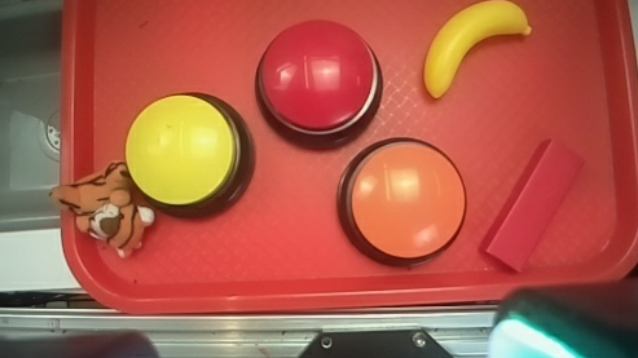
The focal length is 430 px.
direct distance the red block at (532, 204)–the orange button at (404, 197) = 9.4 centimetres
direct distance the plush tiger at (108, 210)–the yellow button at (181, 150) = 6.9 centimetres
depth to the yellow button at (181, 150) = 27.6 centimetres
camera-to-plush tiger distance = 28.8 centimetres
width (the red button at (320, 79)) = 8.2 centimetres
